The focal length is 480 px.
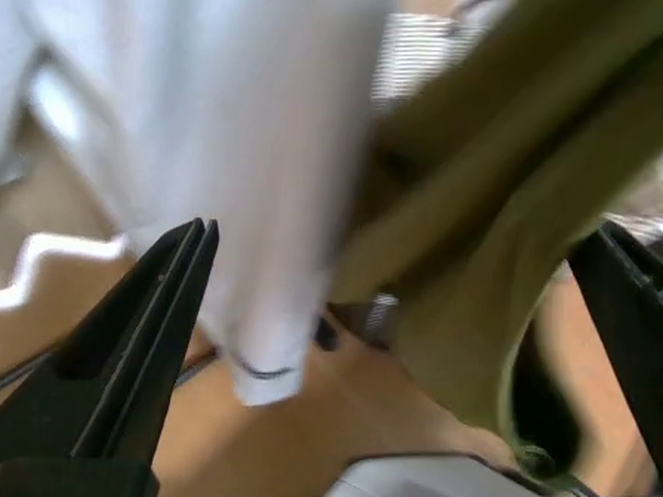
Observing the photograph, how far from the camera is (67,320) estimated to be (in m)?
0.774

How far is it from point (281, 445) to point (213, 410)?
0.120 m

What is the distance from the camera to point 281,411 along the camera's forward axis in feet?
2.582

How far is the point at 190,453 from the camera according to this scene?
2.356ft

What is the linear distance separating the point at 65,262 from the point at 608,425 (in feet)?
3.148

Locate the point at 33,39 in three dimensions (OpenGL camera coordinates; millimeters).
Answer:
(-218, 154, -365)

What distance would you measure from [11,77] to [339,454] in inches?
25.80

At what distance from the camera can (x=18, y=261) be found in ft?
2.461

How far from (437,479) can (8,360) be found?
0.635 metres

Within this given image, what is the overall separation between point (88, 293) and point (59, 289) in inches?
1.66

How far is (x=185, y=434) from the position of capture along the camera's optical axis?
2.400 ft

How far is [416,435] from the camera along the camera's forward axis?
80.8 centimetres

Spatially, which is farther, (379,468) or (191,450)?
(191,450)

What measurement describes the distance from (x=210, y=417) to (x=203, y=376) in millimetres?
68

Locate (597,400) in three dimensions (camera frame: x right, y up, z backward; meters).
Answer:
(0.472, -0.269, -0.826)

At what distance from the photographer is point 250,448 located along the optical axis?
2.431 ft

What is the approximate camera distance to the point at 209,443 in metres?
0.732

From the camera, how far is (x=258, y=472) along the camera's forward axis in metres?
0.724

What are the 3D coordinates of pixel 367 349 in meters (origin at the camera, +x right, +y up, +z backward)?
(0.067, -0.183, -0.869)
